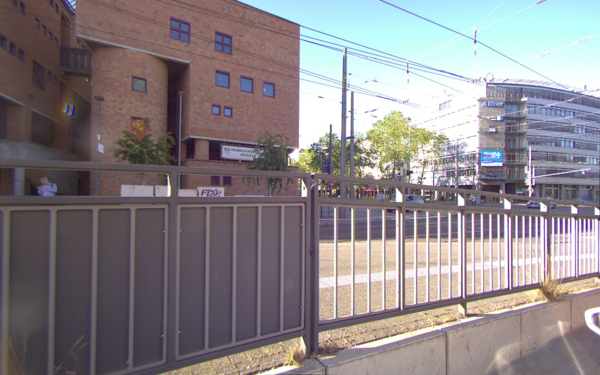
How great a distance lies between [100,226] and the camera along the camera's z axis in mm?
9470

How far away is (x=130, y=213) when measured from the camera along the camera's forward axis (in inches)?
483

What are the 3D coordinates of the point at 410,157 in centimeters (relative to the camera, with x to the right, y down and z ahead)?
(2284, -658, 6499)

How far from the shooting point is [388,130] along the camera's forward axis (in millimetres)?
65838

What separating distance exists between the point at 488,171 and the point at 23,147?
73884 millimetres

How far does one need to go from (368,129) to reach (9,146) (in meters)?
62.0

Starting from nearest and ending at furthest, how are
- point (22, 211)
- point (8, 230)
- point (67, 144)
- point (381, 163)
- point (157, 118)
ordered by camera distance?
point (8, 230)
point (22, 211)
point (157, 118)
point (67, 144)
point (381, 163)

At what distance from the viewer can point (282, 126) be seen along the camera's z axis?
34.0 metres

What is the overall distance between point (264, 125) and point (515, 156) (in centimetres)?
6239

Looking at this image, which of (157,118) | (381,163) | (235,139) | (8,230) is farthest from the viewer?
(381,163)

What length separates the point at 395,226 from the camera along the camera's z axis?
42.7ft

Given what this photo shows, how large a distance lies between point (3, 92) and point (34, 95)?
460 cm

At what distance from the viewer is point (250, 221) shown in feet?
39.5

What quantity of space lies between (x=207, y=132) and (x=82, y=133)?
24374mm

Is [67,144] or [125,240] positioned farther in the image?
[67,144]

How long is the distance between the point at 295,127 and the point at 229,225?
24939 millimetres

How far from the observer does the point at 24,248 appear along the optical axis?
7.09 meters

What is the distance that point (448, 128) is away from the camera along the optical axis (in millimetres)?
74723

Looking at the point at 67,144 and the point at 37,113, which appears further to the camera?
the point at 67,144

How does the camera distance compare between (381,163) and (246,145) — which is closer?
(246,145)

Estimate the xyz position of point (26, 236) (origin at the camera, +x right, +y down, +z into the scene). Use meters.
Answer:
(-7.68, 1.24, 8.57)

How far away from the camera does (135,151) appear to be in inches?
841

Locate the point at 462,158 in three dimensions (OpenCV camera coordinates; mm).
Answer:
(36589, -6940, 70502)
